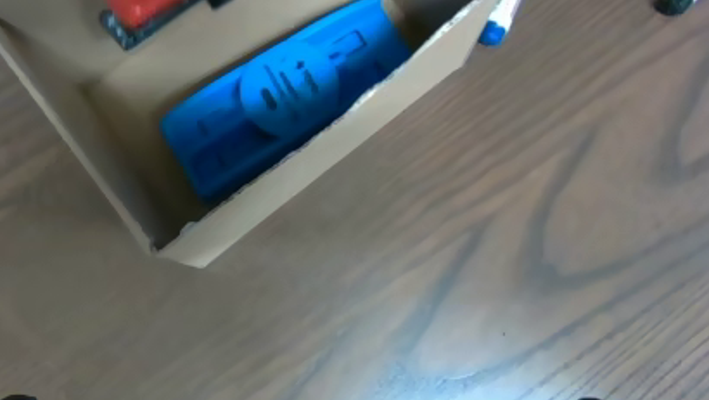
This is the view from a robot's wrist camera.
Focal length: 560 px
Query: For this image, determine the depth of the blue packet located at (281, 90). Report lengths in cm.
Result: 30.2 cm
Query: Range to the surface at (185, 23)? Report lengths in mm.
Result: 339 mm
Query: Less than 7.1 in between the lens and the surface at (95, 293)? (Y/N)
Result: N
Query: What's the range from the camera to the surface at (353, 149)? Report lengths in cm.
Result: 32.9 cm
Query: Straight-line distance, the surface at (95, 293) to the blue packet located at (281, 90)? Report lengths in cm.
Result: 15.6 cm
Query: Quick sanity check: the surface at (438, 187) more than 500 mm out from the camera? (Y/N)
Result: N
